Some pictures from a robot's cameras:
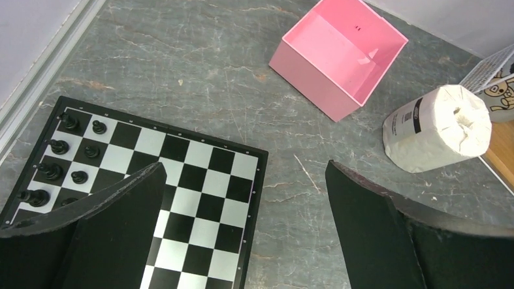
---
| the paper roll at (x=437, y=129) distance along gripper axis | 6.3 inches |
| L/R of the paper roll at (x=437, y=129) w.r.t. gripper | right |
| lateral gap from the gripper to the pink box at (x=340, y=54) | 6.6 inches right |
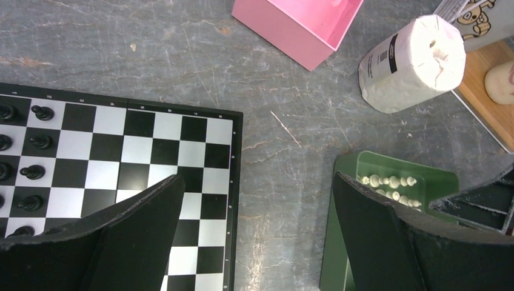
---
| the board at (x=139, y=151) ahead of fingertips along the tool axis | 4.4 inches |
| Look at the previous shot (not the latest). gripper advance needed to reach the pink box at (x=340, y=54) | 13.8 inches |
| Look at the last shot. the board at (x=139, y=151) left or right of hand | left |
